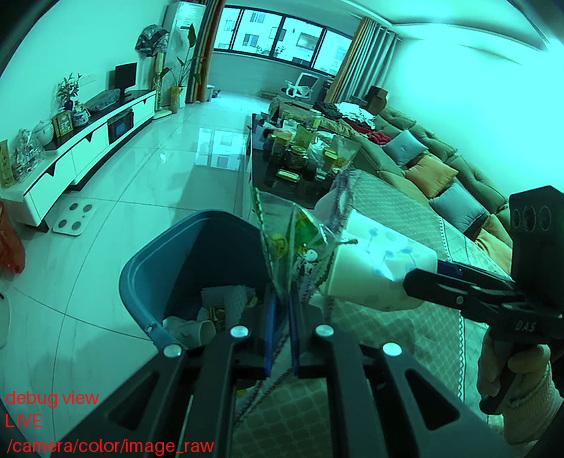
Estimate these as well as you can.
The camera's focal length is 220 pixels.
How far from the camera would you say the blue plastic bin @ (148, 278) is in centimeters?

23.5 centimetres

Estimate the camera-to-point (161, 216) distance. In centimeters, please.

110.6 centimetres

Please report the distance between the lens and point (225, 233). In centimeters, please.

31.7 centimetres

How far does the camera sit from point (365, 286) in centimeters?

13.3 centimetres

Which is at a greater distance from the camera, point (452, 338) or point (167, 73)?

Point (167, 73)

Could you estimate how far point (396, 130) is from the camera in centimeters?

211.1 centimetres

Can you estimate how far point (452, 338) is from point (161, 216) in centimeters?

131.6 centimetres

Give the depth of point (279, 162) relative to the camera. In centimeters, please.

102.1 centimetres

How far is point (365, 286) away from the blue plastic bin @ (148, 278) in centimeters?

25.0 centimetres

